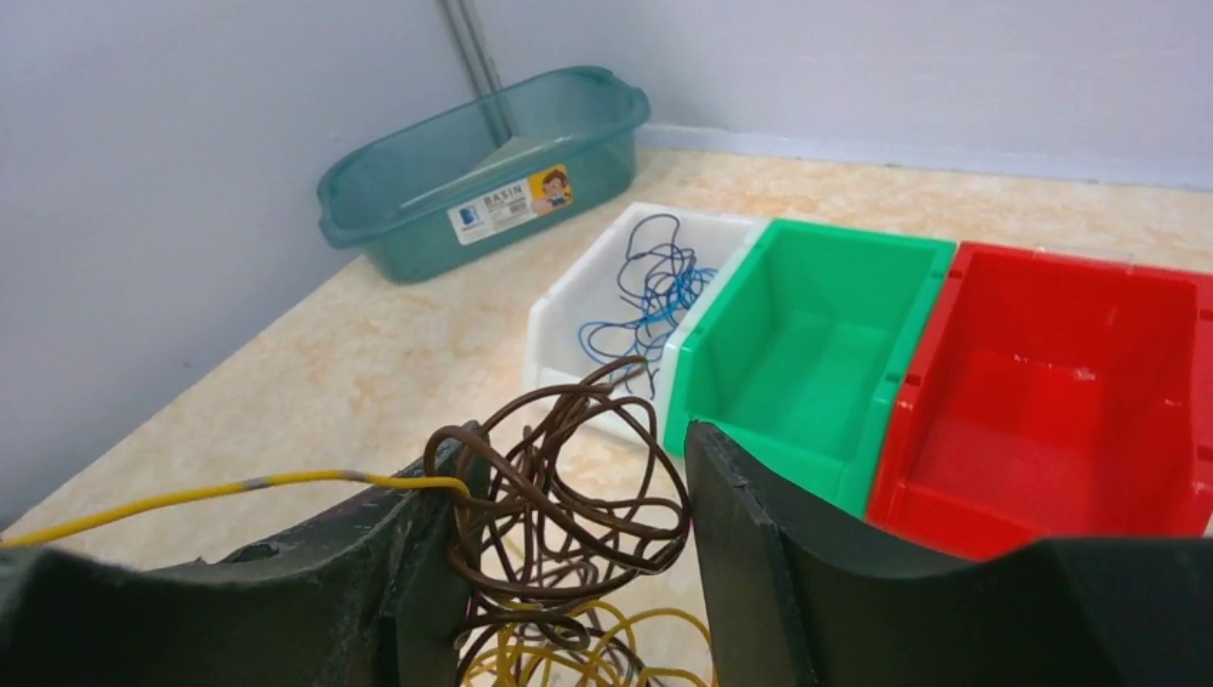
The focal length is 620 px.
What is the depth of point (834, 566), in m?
0.060
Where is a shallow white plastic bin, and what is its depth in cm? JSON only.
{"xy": [578, 301], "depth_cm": 46.2}
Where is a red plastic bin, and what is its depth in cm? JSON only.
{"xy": [1050, 435], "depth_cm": 35.5}
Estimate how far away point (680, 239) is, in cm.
48.6
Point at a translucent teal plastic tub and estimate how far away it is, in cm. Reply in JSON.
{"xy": [444, 175], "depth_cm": 81.6}
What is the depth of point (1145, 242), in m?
0.445
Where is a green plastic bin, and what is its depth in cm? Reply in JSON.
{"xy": [797, 349], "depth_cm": 44.9}
